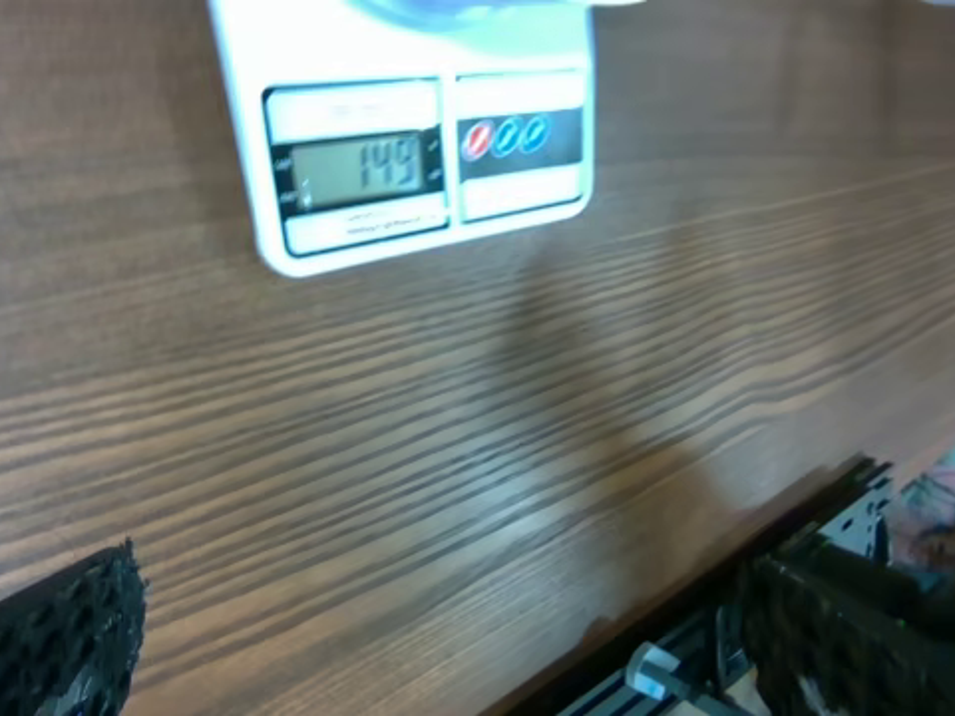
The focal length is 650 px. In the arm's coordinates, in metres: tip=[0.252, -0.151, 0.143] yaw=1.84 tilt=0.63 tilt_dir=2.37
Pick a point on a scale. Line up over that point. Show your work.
Scale: at (412, 100)
Spot straight below the gripper: (214, 394)
Offset right in the picture ≈ 0.067 m
Offset up in the picture ≈ 0.103 m
Picture right, in the arm's axes = (cos(yaw), sin(yaw)) = (cos(1.84), sin(1.84)) = (-0.266, 0.964)
Picture up, in the arm's axes = (-sin(yaw), cos(yaw)) = (-0.964, -0.266)
Move = offset right × picture right + offset up × picture up = 0.067 × (-0.266, 0.964) + 0.103 × (-0.964, -0.266) = (-0.117, 0.037) m
Goal = tip + move = (0.252, -0.151) + (-0.117, 0.037) = (0.135, -0.114) m
Length of the move = √((-0.117)² + 0.037²) = 0.123 m
Lined up to begin with (within 0.02 m)? 0.123 ≥ 0.02, so no
